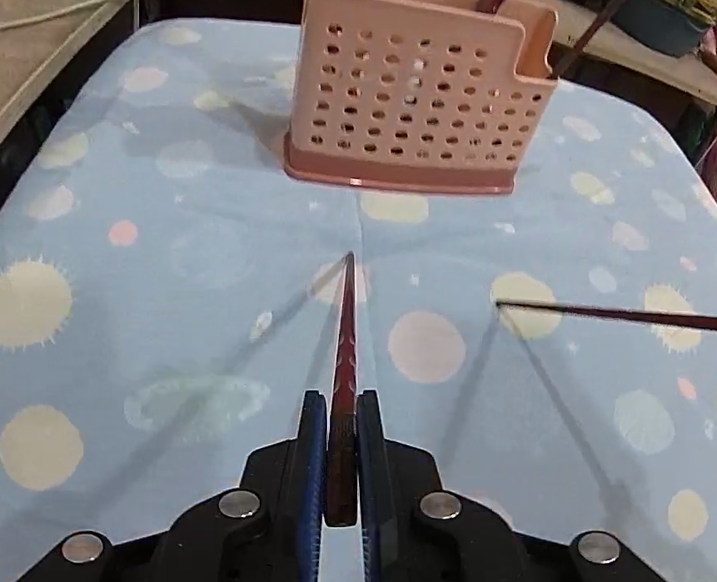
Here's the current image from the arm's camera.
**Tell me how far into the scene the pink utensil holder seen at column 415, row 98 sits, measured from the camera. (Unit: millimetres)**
Approximately 323 mm.

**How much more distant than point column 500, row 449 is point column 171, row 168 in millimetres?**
Approximately 85 mm.

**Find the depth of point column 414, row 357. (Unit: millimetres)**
Approximately 290 mm.

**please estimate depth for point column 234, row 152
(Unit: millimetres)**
Approximately 370 mm.

